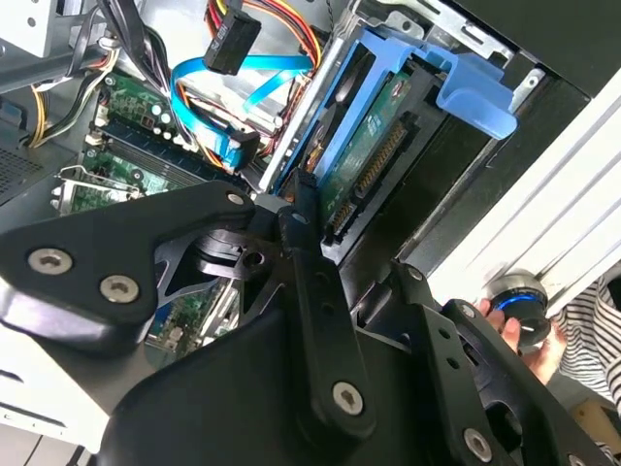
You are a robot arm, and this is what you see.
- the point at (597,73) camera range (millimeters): 154
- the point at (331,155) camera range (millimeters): 151
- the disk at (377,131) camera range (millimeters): 126
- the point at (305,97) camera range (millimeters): 192
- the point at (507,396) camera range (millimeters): 95
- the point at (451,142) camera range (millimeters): 119
